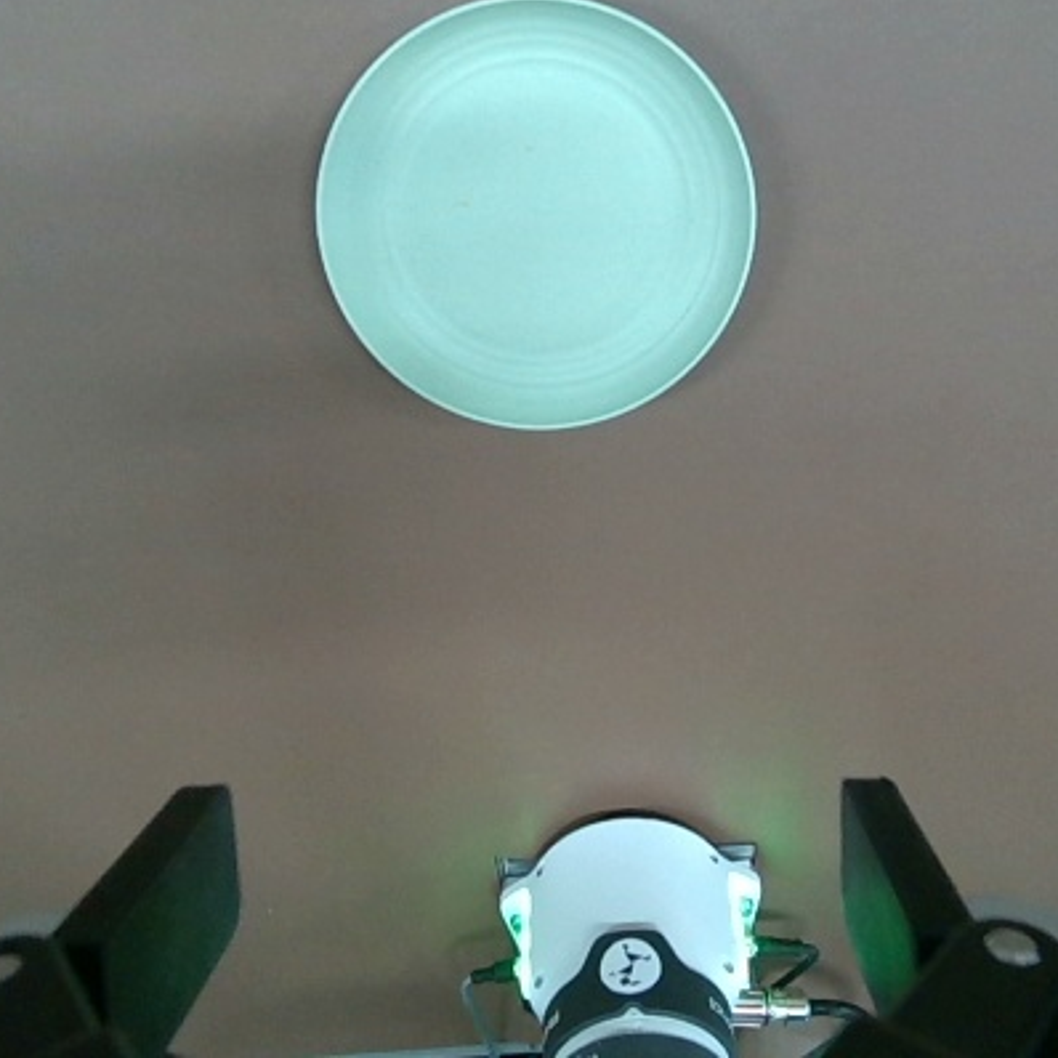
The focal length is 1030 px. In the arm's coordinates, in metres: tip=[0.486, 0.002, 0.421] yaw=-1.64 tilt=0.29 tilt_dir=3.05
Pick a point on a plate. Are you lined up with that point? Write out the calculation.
Plate: at (538, 182)
Where the gripper would land: (581, 226)
Gap right in the image ≈ -0.023 m
Gap up in the image ≈ 0.023 m
Image right, in the arm's axes = (cos(yaw), sin(yaw)) = (cos(-1.64), sin(-1.64)) = (-0.069, -0.998)
Image up, in the arm's axes = (-sin(yaw), cos(yaw)) = (0.998, -0.069)
Move = gap right × image right + gap up × image up = -0.023 × (-0.069, -0.998) + 0.023 × (0.998, -0.069) = (0.025, 0.021) m
Goal = tip + move = (0.486, 0.002) + (0.025, 0.021) = (0.511, 0.023) m
Length of the move = √(0.025² + 0.021²) = 0.033 m
Lined up (within 0.02 m)? 0.033 ≥ 0.02, so no
